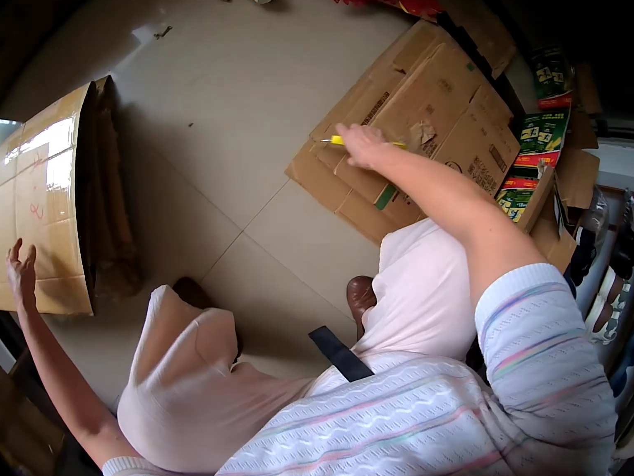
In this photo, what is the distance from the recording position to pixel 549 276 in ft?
0.435

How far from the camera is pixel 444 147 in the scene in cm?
53.2

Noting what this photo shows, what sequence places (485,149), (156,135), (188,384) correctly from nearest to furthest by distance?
(188,384)
(156,135)
(485,149)

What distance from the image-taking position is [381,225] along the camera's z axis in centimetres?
56.9

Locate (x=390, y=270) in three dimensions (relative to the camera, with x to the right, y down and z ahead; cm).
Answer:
(10.8, 4.8, 36.5)

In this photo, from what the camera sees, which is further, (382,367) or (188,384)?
(382,367)

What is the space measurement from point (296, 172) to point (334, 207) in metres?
0.114

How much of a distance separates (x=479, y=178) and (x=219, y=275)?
710 millimetres

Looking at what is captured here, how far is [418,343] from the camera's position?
32.5 centimetres

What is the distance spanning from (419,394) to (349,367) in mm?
149

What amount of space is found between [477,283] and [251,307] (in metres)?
0.503

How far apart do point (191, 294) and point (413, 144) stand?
616mm

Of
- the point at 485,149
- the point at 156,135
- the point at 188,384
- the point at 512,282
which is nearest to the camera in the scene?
the point at 512,282

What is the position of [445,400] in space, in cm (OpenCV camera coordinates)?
(10.4, 13.5, 15.9)

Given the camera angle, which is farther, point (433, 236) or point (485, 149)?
point (485, 149)

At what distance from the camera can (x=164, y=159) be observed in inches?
17.98

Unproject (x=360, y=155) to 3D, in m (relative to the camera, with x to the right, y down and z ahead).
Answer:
(0.071, -0.136, 0.399)

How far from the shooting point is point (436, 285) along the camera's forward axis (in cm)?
30.2

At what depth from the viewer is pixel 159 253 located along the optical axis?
503mm

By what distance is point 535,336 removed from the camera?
0.373 ft

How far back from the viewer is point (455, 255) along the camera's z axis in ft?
0.956

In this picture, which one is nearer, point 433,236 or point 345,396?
point 345,396

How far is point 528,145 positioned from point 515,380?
0.787 metres
